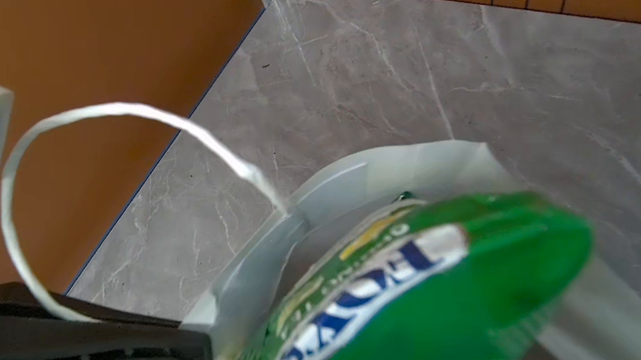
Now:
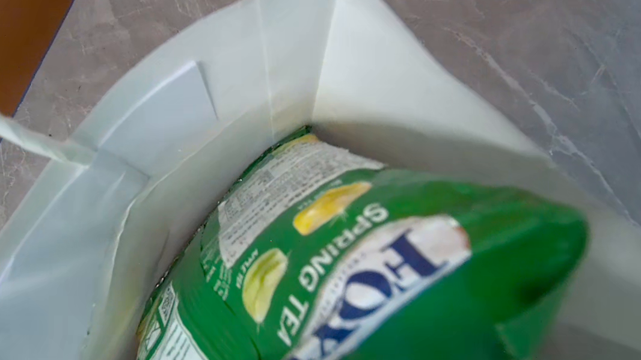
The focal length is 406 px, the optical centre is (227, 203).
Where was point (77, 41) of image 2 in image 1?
[223, 101]
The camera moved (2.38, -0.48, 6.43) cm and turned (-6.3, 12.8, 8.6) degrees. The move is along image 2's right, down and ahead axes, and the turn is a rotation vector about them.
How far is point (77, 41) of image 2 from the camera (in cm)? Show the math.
Match in image 1: (223, 101)
Lens distortion: small, but non-square pixels can throw off triangulation
Estimated depth ≈ 51.5 cm
